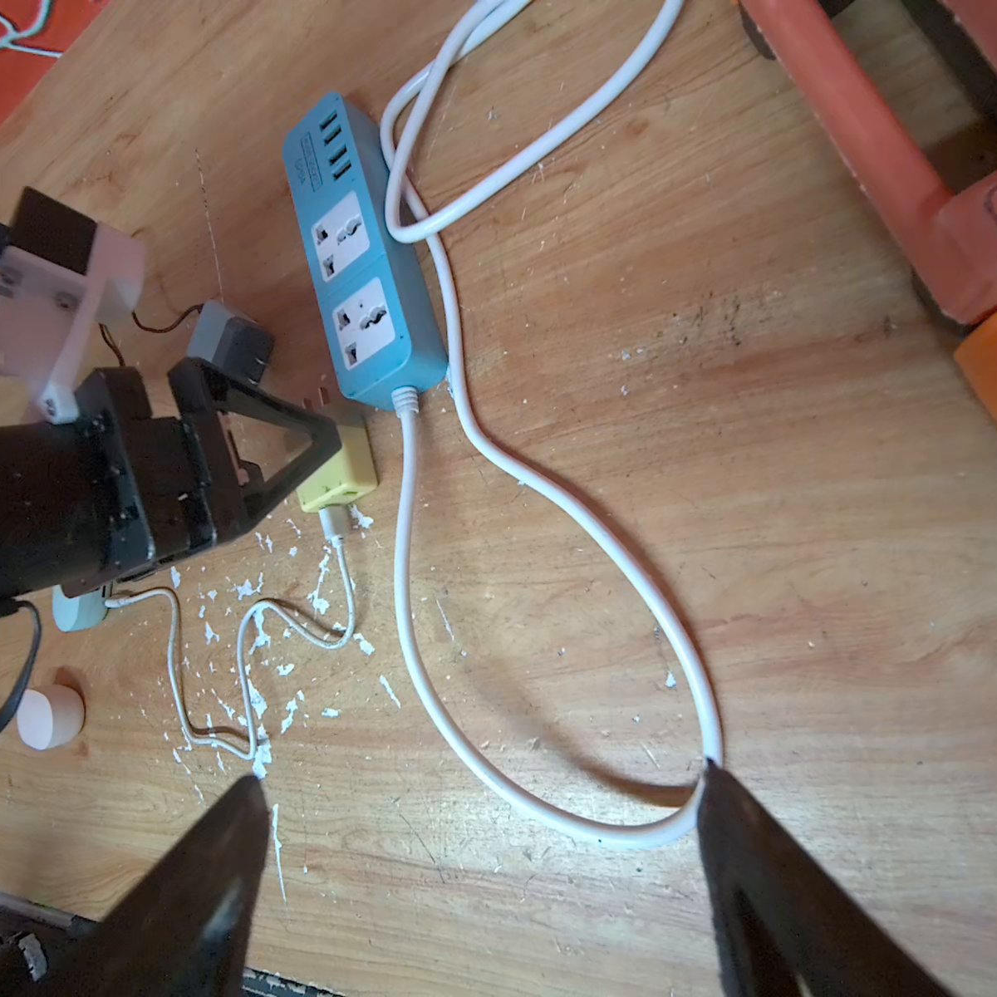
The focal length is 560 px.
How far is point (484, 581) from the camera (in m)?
0.274
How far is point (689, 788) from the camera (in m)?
0.223
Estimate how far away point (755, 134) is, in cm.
22.5
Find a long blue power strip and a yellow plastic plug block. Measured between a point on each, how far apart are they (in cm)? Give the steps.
Long blue power strip: at (373, 296), depth ≈ 28.2 cm
Yellow plastic plug block: at (346, 479), depth ≈ 29.8 cm
Gap across the image ≈ 8.8 cm
Depth gap = 29.8 - 28.2 = 1.6 cm
Straight-line distance = sqrt(gap across the image^2 + depth gap^2) = sqrt(8.8^2 + 1.6^2) = 8.9 cm
